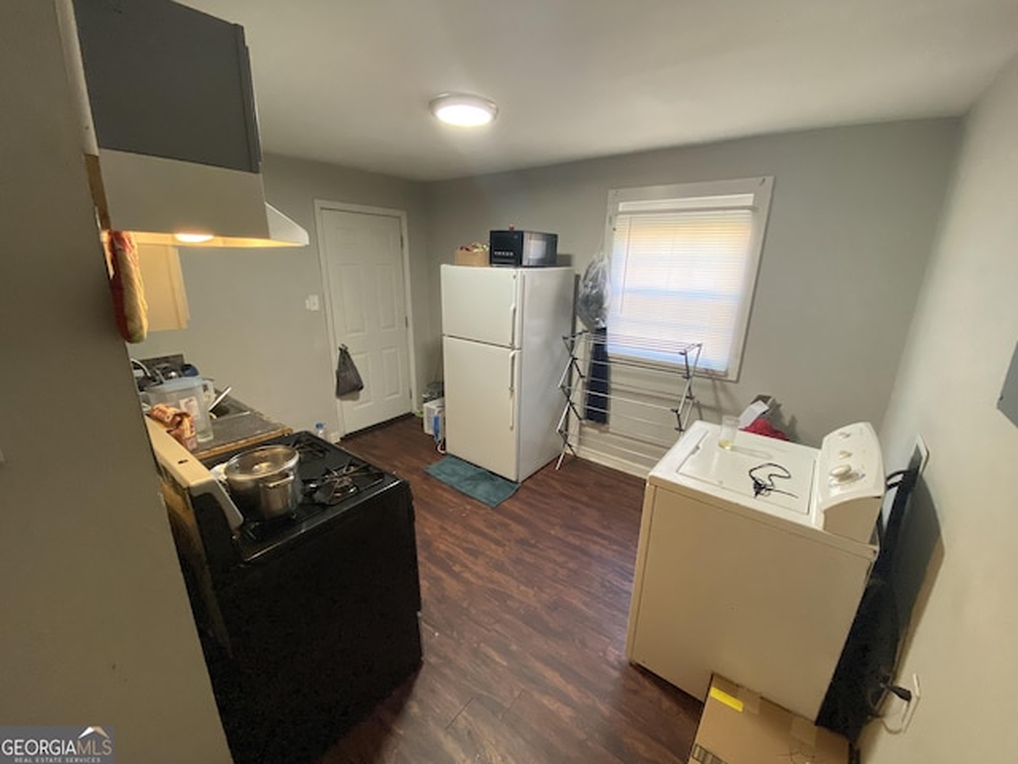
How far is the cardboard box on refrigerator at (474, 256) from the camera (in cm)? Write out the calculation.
Edges: (454, 257), (488, 257)
Physical size: about 24.8 cm
Size in the image = 488 - 454 = 34 px
Focal length: about 400 px
Distance from the camera = focal length * physical size / size in the image = 400 * 24.8 / 34 = 291.8 cm
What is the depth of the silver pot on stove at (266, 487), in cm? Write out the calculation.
Edges: (223, 481), (300, 481)
Physical size: about 22.3 cm
Size in the image = 300 - 223 = 77 px
Distance from the camera = focal length * physical size / size in the image = 400 * 22.3 / 77 = 115.8 cm
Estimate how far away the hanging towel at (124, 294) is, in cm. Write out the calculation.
Edges: (118, 231), (135, 344)
Physical size: about 19.1 cm
Size in the image = sqrt((135 - 118)^2 + (344 - 231)^2) = 114 px
Distance from the camera = focal length * physical size / size in the image = 400 * 19.1 / 114 = 67.0 cm
